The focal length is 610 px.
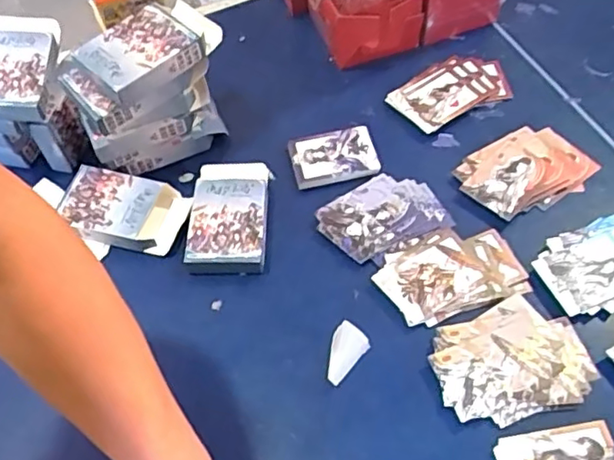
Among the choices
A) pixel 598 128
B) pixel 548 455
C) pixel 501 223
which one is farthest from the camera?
pixel 598 128

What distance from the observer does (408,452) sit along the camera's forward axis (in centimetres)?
51.7

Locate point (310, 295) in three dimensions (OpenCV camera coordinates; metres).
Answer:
(0.003, 0.065, 0.601)

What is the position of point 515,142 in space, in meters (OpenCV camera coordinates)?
(0.234, -0.098, 0.682)

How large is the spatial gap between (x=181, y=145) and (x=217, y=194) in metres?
0.095

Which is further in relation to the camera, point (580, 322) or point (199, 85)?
point (199, 85)

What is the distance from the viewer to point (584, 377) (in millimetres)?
538

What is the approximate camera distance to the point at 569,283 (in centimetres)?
58.3

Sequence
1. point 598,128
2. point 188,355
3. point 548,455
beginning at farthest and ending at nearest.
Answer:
point 598,128 → point 188,355 → point 548,455

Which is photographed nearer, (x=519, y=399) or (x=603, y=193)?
(x=519, y=399)

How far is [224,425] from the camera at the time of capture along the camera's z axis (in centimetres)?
53.3

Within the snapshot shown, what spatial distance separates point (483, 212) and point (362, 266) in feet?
0.477

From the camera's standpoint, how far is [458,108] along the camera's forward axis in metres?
0.721

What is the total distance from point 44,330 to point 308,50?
54.8cm

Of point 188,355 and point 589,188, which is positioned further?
point 589,188

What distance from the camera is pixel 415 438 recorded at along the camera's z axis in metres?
0.523

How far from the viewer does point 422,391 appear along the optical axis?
1.773 ft

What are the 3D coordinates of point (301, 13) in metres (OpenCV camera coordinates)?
(-0.008, -0.295, 0.832)

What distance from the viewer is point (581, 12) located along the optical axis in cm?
83.4

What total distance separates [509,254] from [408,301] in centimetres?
12.3

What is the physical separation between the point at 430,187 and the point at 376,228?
0.289 feet

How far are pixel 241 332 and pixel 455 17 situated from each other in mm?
484

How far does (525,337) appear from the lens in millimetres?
555
